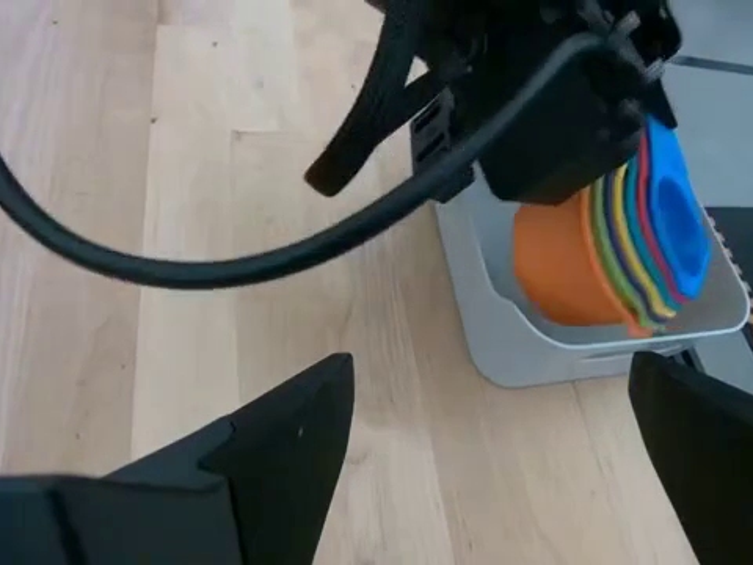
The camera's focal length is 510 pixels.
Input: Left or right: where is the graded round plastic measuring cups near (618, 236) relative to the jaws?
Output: right
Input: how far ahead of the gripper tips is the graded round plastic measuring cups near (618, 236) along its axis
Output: 12.0 cm
